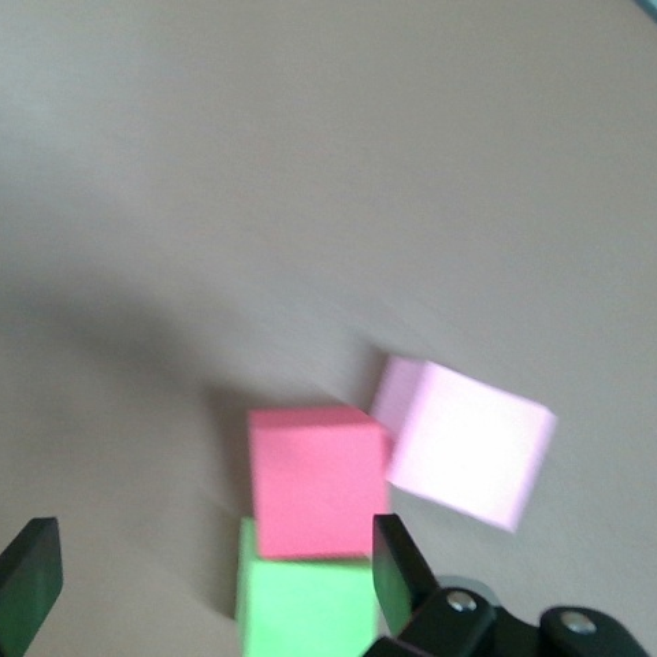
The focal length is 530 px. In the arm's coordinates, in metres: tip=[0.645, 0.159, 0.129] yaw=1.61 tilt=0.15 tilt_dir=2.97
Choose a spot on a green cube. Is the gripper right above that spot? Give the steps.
Green cube: pixel (307, 604)
Going straight down, the gripper lands at: (224, 443)
Gap right in the picture ≈ 0.038 m
Gap up in the picture ≈ -0.061 m
Picture right, in the arm's axes = (cos(yaw), sin(yaw)) = (cos(1.61), sin(1.61)) = (-0.039, 0.999)
Picture up, in the arm's axes = (-sin(yaw), cos(yaw)) = (-0.999, -0.039)
Move = gap right × picture right + gap up × picture up = 0.038 × (-0.039, 0.999) + (-0.061) × (-0.999, -0.039) = (0.059, 0.040) m
Target = tip + move = (0.645, 0.159) + (0.059, 0.040) = (0.704, 0.199) m
Length of the move = √(0.059² + 0.040²) = 0.071 m
Lined up (within 0.02 m)? 0.071 ≥ 0.02, so no
